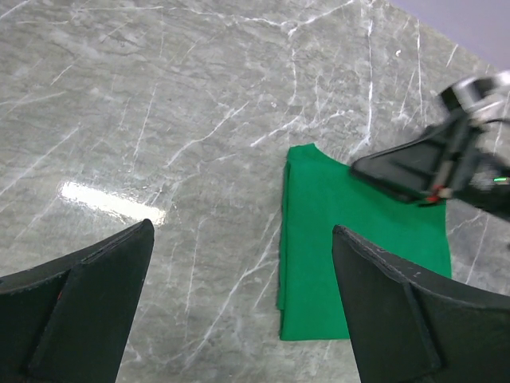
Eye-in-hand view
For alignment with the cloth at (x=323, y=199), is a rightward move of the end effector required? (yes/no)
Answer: yes
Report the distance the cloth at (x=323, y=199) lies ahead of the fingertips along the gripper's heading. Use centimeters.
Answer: 15.7 cm
